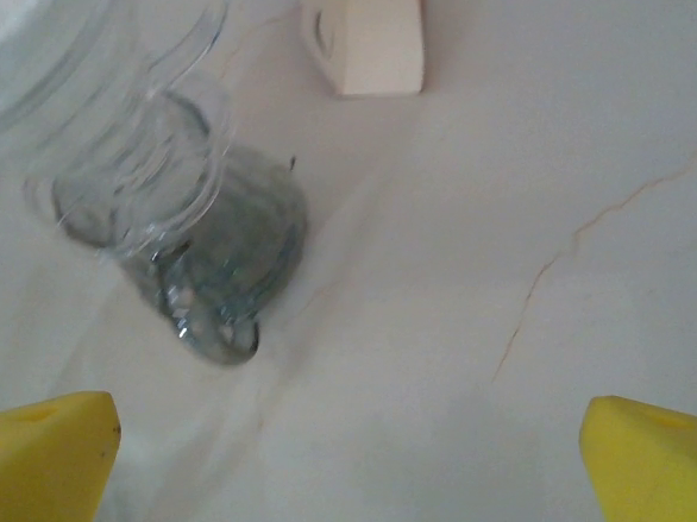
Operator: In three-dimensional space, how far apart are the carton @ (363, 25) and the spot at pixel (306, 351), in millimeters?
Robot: 222
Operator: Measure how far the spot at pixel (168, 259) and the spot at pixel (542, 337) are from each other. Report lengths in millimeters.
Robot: 179
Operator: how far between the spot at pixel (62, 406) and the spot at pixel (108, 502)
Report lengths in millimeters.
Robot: 215
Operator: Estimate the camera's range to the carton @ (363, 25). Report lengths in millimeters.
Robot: 316
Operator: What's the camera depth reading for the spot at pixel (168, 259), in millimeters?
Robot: 194
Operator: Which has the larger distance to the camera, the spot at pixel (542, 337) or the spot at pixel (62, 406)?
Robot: spot at pixel (542, 337)
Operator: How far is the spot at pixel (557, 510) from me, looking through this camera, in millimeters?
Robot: 207
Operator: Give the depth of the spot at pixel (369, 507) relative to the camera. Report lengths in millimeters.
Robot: 224
